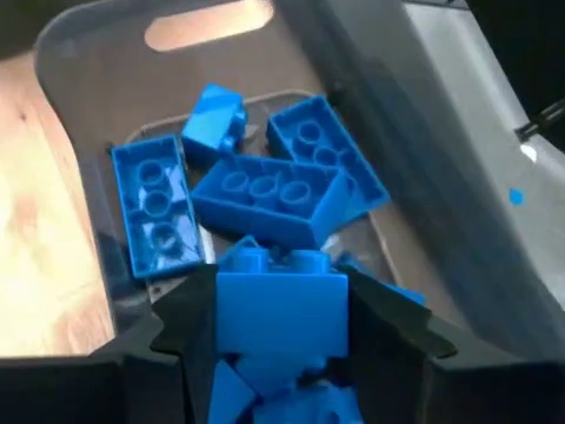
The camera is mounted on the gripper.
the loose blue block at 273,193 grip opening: 3.8 centimetres
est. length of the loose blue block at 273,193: 6.8 centimetres
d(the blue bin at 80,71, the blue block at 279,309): 13.0 centimetres
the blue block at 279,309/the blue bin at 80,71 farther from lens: the blue bin
